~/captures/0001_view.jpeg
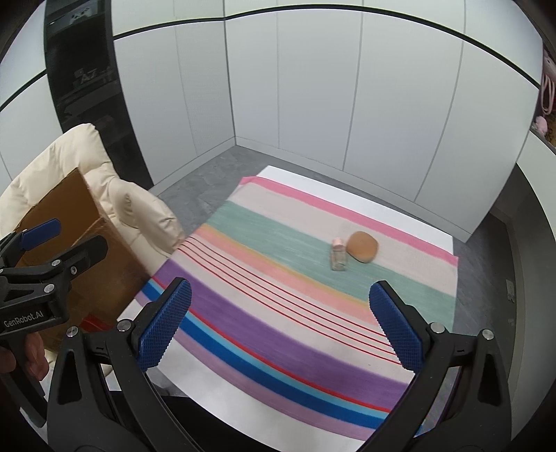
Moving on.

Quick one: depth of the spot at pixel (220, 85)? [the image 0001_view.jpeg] approx. 123.3 cm
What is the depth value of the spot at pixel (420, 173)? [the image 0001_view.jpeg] approx. 91.3 cm
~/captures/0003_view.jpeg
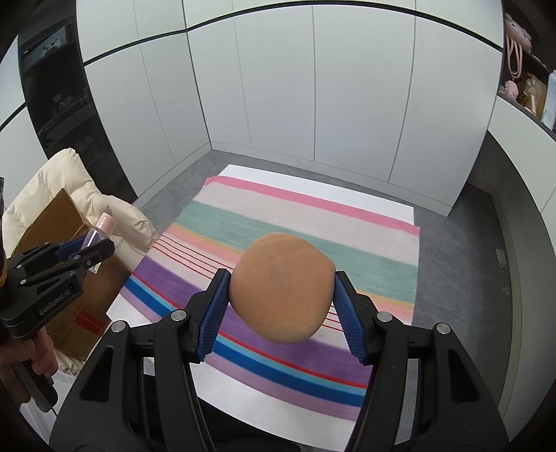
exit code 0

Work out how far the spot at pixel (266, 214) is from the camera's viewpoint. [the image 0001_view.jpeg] approx. 46.5 cm
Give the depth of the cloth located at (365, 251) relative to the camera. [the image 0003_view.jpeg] approx. 39.6 cm
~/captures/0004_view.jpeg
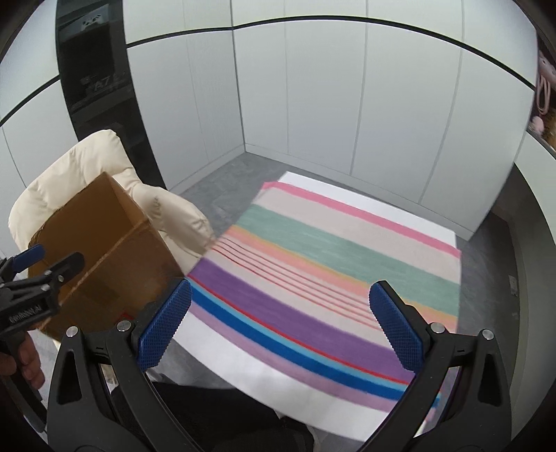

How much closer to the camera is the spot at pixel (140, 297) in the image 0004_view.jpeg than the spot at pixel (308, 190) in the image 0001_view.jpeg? 20.4 cm
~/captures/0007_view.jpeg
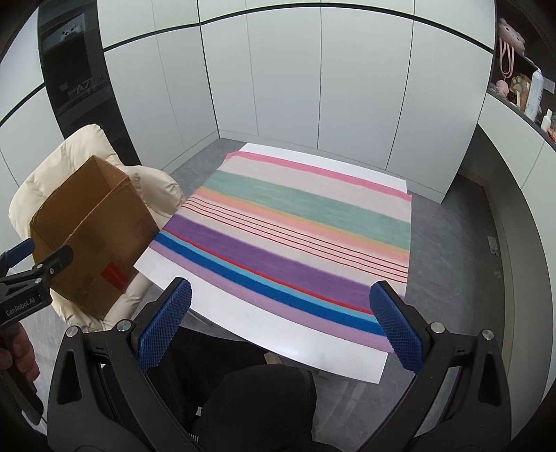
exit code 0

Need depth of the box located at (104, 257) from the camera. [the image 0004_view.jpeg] approx. 22.8 cm
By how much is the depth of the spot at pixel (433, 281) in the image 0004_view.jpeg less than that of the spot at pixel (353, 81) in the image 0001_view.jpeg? 47.8 cm
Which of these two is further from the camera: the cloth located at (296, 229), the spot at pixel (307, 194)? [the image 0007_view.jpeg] the spot at pixel (307, 194)
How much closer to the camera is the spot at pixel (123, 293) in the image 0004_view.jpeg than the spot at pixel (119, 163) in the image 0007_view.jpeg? 32.2 cm
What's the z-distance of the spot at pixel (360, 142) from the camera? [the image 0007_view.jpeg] approx. 116.1 cm
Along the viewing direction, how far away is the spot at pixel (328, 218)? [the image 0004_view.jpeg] approx. 50.3 cm
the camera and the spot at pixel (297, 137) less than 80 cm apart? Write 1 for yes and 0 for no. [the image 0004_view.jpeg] 0
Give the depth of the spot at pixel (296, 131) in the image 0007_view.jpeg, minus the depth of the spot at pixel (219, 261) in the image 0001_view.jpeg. 96.1 cm
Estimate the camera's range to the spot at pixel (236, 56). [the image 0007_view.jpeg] approx. 110.3 cm
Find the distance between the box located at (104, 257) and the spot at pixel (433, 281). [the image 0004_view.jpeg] approx. 60.5 cm
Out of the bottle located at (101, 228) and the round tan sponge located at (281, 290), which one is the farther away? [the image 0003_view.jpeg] the bottle
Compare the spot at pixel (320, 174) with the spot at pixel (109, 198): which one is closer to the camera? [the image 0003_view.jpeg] the spot at pixel (109, 198)
